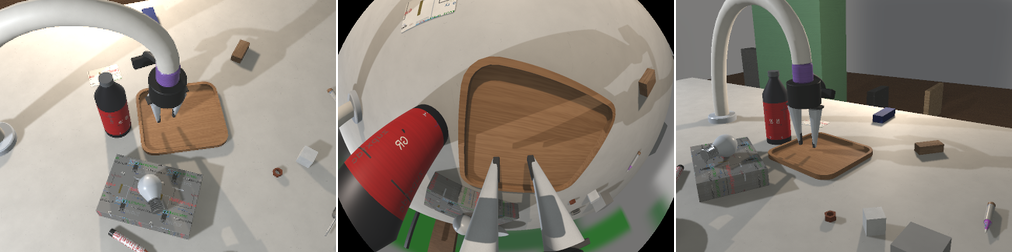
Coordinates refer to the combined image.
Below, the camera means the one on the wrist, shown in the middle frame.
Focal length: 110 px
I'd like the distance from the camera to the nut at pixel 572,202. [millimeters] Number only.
241
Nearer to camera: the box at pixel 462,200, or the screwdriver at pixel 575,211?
box
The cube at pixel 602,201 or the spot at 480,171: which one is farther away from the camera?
cube at pixel 602,201
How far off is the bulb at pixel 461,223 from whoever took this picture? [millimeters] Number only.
153
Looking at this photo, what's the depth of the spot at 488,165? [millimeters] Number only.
159
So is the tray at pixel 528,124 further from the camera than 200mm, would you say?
nope
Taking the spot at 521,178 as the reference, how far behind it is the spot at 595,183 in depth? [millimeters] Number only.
45
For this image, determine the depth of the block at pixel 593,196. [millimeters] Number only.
228
